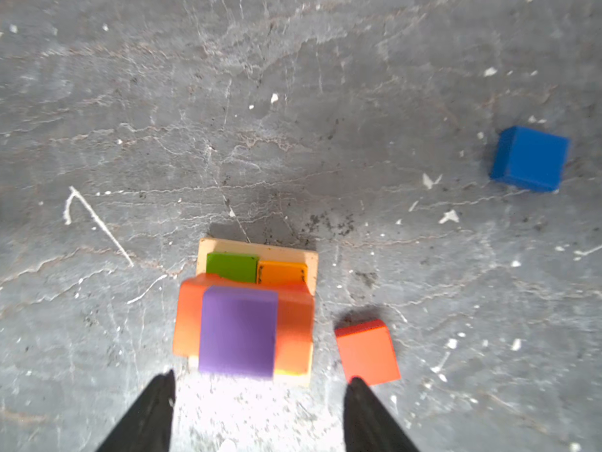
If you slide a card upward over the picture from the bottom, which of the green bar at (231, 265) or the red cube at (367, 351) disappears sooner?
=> the red cube
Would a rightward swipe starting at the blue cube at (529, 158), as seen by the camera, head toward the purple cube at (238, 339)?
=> no
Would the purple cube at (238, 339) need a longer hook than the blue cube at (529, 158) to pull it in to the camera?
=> no
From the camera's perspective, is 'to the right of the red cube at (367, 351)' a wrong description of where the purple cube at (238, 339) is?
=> yes
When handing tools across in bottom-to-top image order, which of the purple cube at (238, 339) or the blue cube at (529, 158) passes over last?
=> the blue cube
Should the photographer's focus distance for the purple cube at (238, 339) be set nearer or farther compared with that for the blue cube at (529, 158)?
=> nearer
